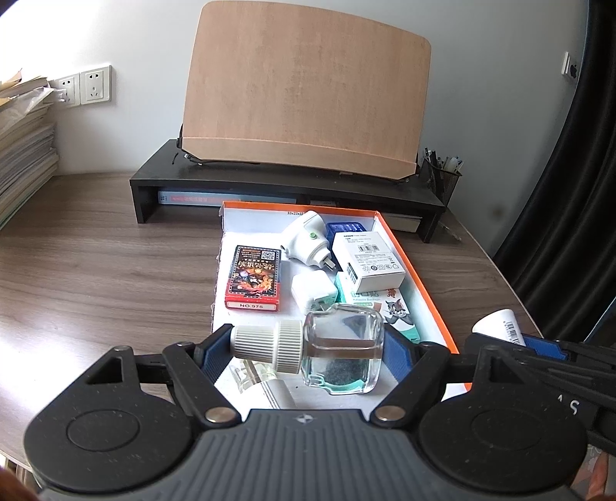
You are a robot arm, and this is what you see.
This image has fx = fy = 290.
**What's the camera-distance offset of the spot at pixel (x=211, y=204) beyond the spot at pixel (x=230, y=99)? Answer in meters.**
0.075 m

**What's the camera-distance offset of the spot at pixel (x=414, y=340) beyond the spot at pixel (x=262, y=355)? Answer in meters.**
0.140 m

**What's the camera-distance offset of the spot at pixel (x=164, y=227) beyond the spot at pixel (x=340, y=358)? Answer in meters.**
0.270 m

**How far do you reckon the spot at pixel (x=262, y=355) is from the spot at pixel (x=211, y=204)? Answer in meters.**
0.375 m

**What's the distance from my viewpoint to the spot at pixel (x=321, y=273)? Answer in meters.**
0.325 m

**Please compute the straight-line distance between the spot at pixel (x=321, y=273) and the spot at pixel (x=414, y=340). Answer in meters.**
0.127 m

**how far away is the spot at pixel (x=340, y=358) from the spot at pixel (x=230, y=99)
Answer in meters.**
0.404 m

